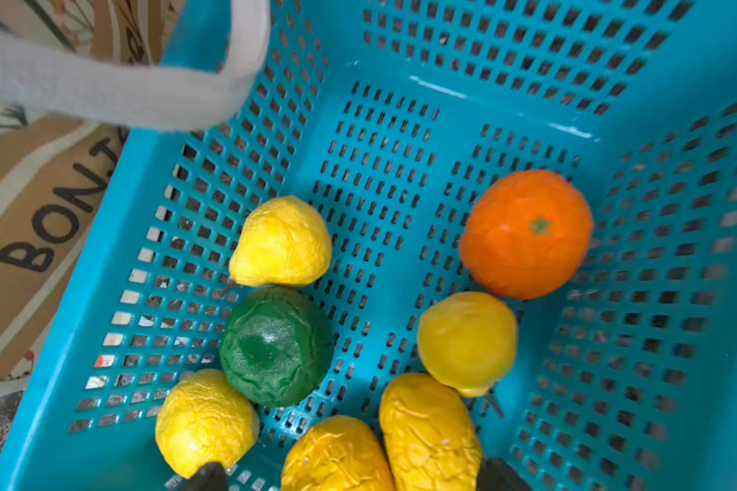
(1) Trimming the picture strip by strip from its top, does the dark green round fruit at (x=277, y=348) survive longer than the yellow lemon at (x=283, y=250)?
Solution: Yes
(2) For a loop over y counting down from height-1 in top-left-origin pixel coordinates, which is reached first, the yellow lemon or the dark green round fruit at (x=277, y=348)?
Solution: The dark green round fruit
